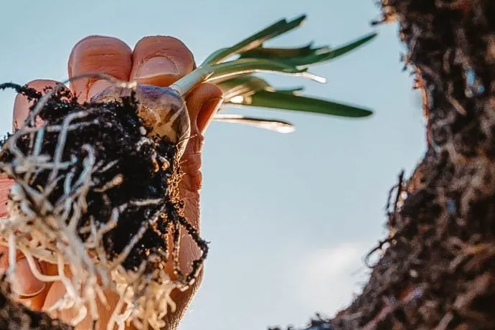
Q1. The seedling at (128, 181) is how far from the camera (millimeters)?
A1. 250

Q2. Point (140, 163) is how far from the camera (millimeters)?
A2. 252

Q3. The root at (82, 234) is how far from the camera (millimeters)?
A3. 236

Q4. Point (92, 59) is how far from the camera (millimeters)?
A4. 336

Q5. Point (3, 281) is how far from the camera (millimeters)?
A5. 197

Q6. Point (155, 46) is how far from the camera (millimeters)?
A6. 345

